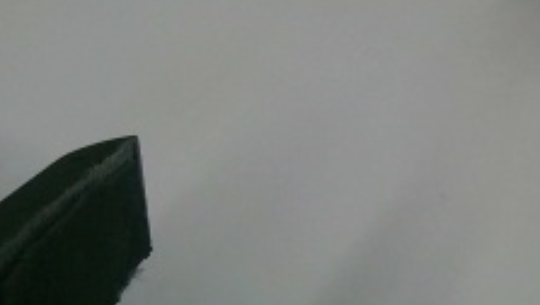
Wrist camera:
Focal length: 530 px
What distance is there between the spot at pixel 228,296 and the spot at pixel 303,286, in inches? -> Approximately 1.3 inches.
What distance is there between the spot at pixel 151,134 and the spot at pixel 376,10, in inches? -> Approximately 6.4 inches.
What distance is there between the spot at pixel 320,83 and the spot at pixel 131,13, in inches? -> Approximately 5.2 inches.
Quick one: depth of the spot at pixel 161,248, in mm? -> Looks like 250 millimeters.
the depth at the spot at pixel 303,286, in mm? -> Roughly 235 millimeters.
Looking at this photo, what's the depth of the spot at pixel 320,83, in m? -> Maybe 0.302 meters.
